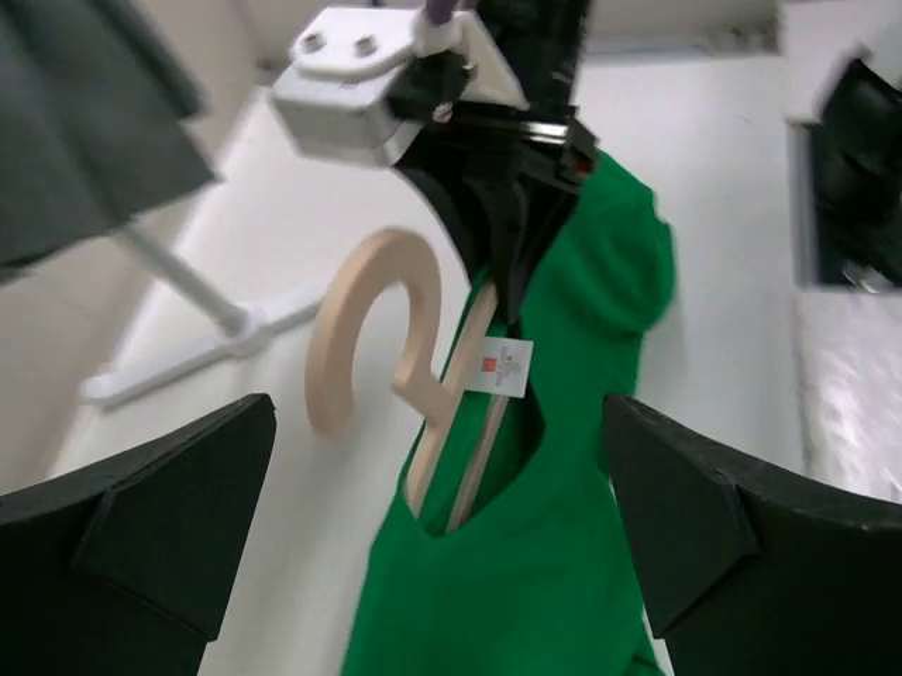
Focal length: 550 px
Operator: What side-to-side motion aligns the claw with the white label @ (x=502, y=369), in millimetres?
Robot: 31 millimetres right, roughly.
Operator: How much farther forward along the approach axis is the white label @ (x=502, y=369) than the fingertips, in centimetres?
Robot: Something like 9.2 centimetres.
